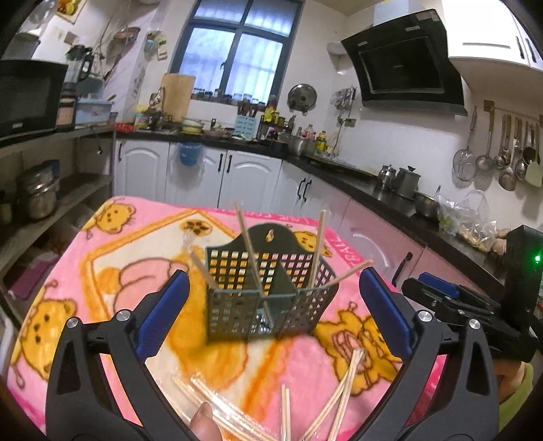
Input: Distance of pixel (404, 108) from the lens? Report lengths in meters. Round it. Use a full sentence.
Output: Seen from the camera, pixel (404, 108) lies at a depth of 1.1 meters.
Input: closer to camera: pixel (267, 88) or pixel (401, 93)? Use a full sentence.
Output: Between pixel (401, 93) and pixel (267, 88), the nearer to the camera turns out to be pixel (401, 93).
Input: Which one is closer up, pixel (213, 147) or pixel (244, 114)? Use a full sentence.
Output: Out of pixel (213, 147) and pixel (244, 114), closest to the camera is pixel (213, 147).
Input: If you measured straight from pixel (213, 147) to pixel (404, 108) with a ruler, what would you get? Report lengths in meters. Round it. Use a full sentence.
Output: The actual distance between pixel (213, 147) and pixel (404, 108) is close to 1.3 meters.
Input: Tell me the distance between the camera and pixel (186, 128). Report lengths in meters. Round it. Use a full sentence.
Output: The z-distance from the camera to pixel (186, 128) is 1.5 meters.
Input: Quick one: depth of pixel (131, 65)? Report lengths in meters. Round it. Use a full sentence.
Output: Along the camera's viewing axis, pixel (131, 65) is 1.1 meters out.
